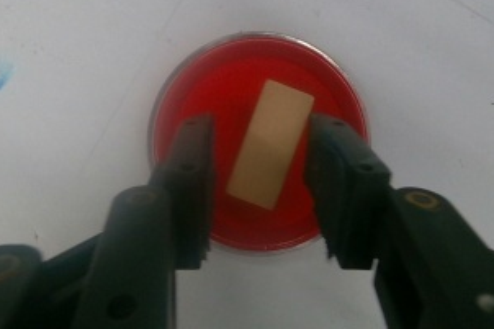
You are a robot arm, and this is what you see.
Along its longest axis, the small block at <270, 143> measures 3.5 cm.
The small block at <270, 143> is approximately 1.4 cm in width.
